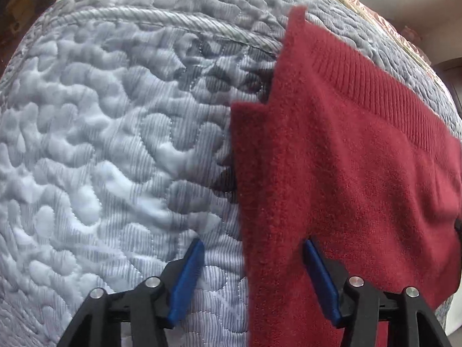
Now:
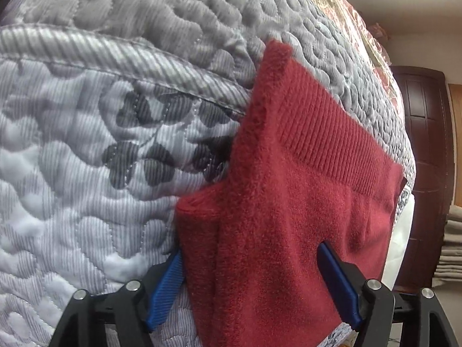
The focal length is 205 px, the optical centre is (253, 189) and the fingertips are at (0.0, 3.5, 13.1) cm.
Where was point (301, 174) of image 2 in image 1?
[347, 105]
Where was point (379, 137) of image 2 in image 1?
[425, 102]
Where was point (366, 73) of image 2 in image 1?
[392, 45]
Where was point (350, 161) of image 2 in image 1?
[397, 108]
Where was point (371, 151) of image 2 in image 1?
[417, 106]
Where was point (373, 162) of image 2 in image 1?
[424, 118]
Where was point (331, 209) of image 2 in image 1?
[387, 142]
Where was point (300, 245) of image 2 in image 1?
[362, 173]
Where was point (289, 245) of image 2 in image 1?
[346, 165]
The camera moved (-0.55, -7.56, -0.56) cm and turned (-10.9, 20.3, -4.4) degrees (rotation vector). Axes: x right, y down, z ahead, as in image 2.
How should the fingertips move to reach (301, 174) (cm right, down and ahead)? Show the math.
Same point in image 1: (347, 105)
Lens distortion: too large to triangulate
Depth by eye ≈ 14.7 cm
Right of the camera = (x - centre x) · depth / focal length = (301 - 253) · 14.7 / 205 = 3.4 cm
Down from the camera = (y - centre y) · depth / focal length = (174 - 189) · 14.7 / 205 = -1.1 cm
From the fingertips = (right, down, depth) - fingertips = (3.4, -1.1, 14.7) - (0.0, 3.5, 13.1) = (3.4, -4.6, 1.6) cm
Would closing now pinch that exact spot? no
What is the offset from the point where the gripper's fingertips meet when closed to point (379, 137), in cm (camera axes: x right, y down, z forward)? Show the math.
Same point in image 1: (425, 102)
Lens distortion: too large to triangulate
Depth by eye ≈ 26.4 cm
Right of the camera ≈ 19.5 cm
Down from the camera ≈ -8.0 cm
From the fingertips = (right, down, depth) - fingertips = (19.5, -8.0, 26.4) - (0.0, 3.5, 13.1) = (19.5, -11.5, 13.3) cm
Would closing now pinch that exact spot? no
